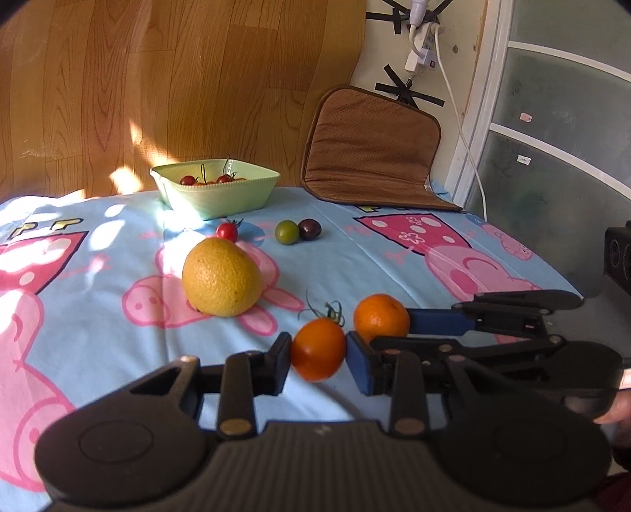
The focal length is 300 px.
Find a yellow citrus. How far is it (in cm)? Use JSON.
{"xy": [221, 276], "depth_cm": 19.9}
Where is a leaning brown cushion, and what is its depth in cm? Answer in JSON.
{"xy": [370, 145], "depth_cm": 63.0}
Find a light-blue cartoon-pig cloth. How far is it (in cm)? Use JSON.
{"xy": [98, 315], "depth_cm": 19.3}
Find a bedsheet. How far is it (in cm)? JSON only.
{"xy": [98, 275], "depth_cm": 23.1}
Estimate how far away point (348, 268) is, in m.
0.332
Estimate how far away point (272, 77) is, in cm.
45.6
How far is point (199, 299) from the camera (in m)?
0.203
